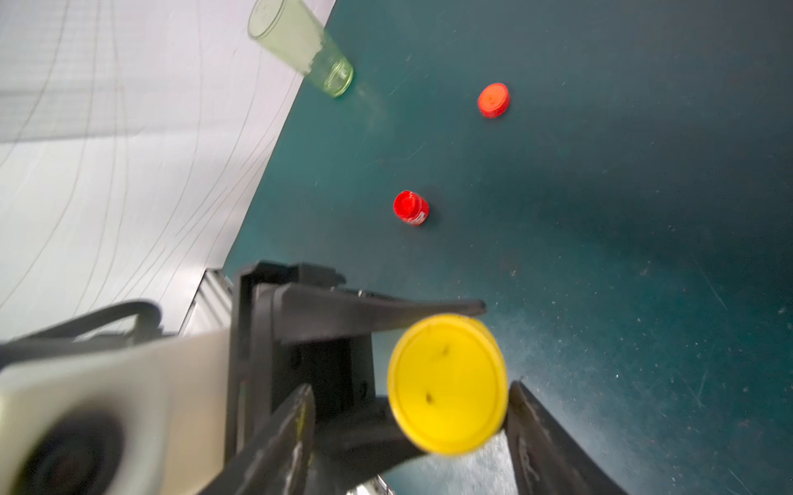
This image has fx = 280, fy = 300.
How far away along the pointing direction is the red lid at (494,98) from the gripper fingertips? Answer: About 0.294 m.
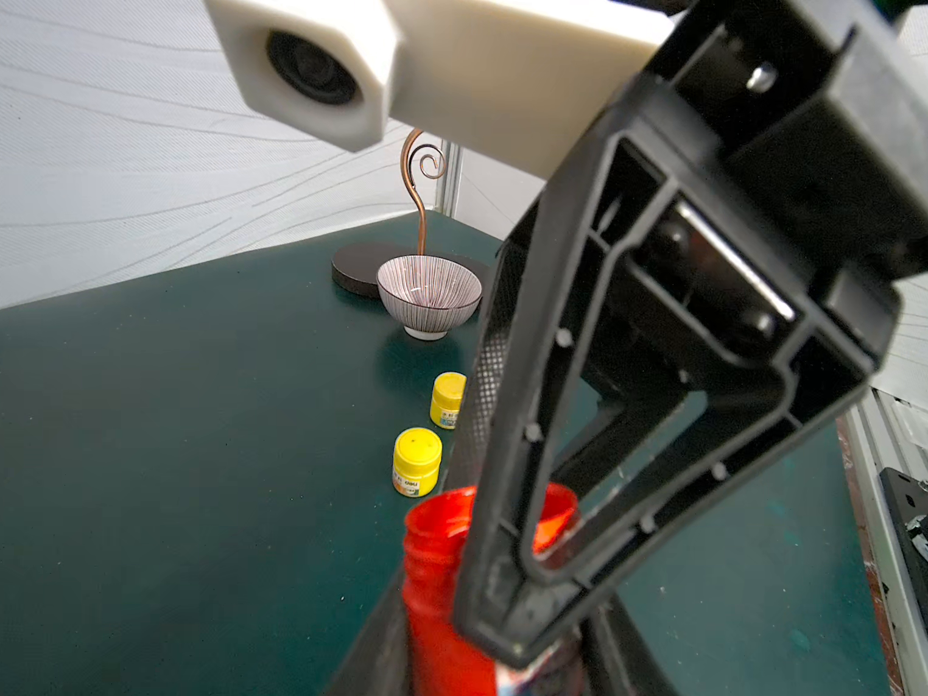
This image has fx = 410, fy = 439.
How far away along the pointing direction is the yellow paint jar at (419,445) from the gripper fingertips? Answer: About 0.166 m.
